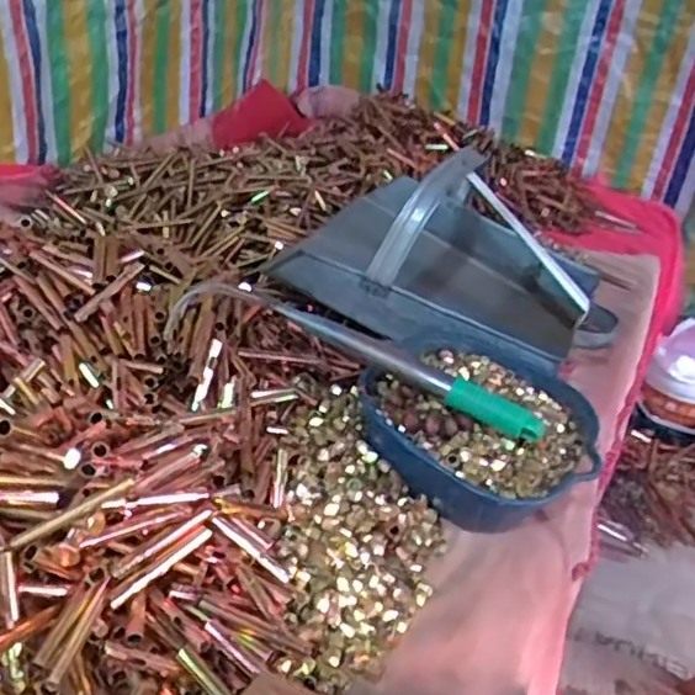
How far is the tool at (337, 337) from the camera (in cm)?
67.5
